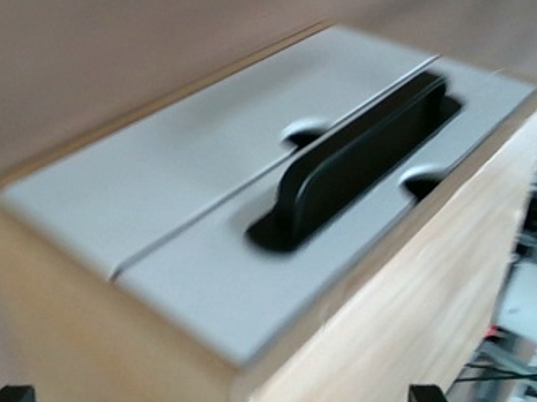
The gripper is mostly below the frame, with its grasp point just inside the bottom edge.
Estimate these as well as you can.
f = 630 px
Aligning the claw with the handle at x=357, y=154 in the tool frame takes 60mm right and 50mm up.
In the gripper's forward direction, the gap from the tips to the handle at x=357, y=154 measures 175mm.
